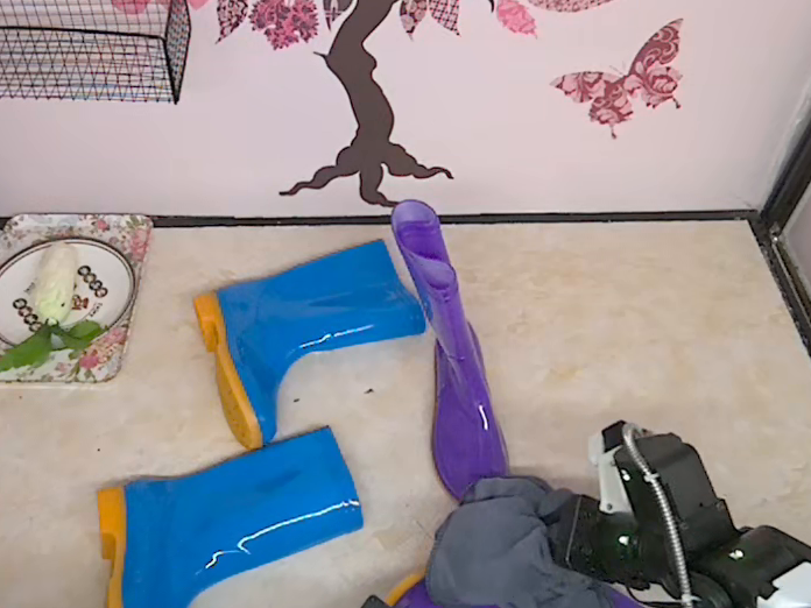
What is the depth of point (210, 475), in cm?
96.3
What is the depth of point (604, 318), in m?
1.132
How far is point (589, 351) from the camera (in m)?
1.091
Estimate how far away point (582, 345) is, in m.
1.093
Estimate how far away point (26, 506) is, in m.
0.953
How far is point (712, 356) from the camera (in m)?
1.081
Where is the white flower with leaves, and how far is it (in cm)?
(55, 271), 110.8 cm
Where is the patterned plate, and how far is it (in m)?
(104, 285), 1.142 m
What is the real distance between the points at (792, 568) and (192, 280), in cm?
80.5
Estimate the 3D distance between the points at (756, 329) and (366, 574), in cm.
61.0
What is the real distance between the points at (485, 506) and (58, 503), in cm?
47.6
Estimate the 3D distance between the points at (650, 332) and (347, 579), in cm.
52.1
